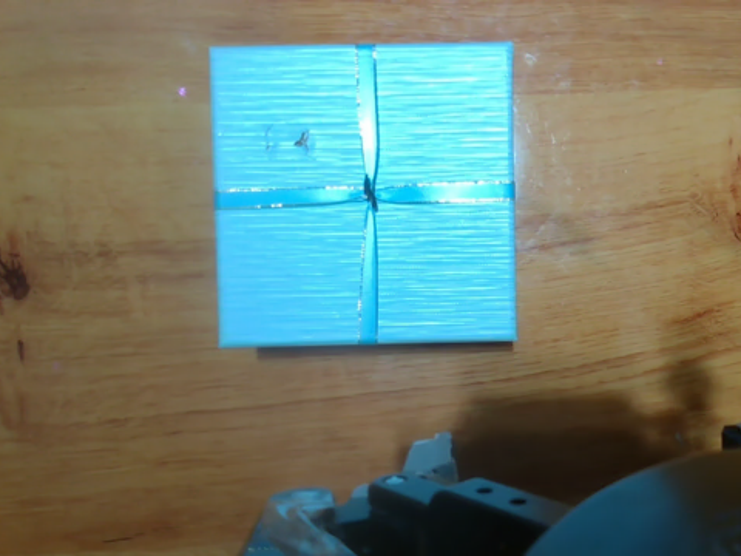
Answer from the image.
I'm curious, is the gift box at column 365, row 136 narrower than 250 millimetres? Write 1 for yes and 0 for no.
1
In the camera's frame, what displacement brings the ribbon at column 443, row 192 to where the gift box at column 365, row 136 is? Give left/right, up/down and forward/back. Answer in mm. Use signs: + is right and up and forward.
(-39, 27, -1)
